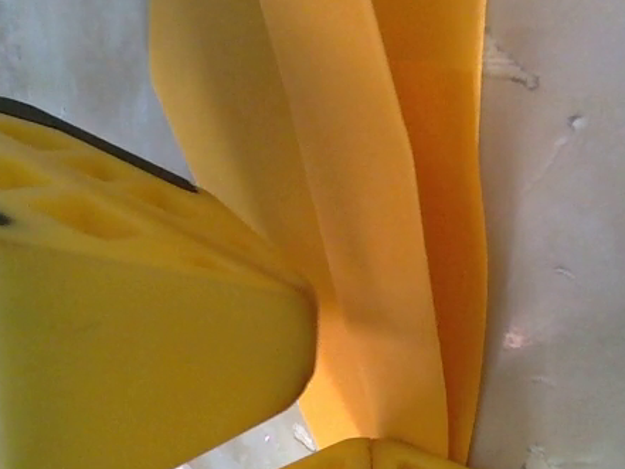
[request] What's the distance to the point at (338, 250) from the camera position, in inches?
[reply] I'd say 3.5 inches.
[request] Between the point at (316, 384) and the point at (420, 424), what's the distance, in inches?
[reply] That's roughly 1.0 inches.
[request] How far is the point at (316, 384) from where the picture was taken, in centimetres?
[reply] The depth is 10.2 centimetres.
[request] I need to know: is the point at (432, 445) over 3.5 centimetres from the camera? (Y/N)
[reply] Y.
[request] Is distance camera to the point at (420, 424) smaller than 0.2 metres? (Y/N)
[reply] Y.
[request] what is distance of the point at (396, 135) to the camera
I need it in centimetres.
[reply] Looks like 7.5 centimetres.
